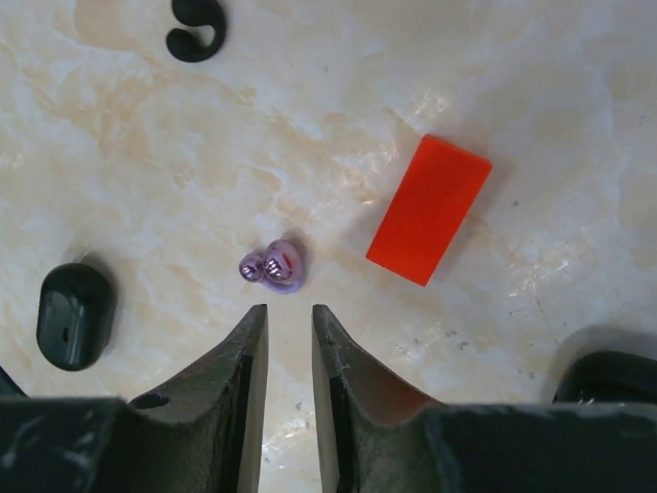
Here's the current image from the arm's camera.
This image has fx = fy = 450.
Between the purple earbud at x=275, y=266 and the table at x=534, y=91, the more distant from the lens is the purple earbud.
Compared with pixel x=325, y=361, pixel x=297, y=144 is farther from the lens by 0.086 metres.
Looking through the camera, pixel x=554, y=95 is about 0.149 metres away.
Measured in 3D, the distance from the table at x=534, y=91 to pixel x=297, y=144 is 0.087 metres.
The distance from the camera to pixel x=73, y=45 is 0.197 metres.
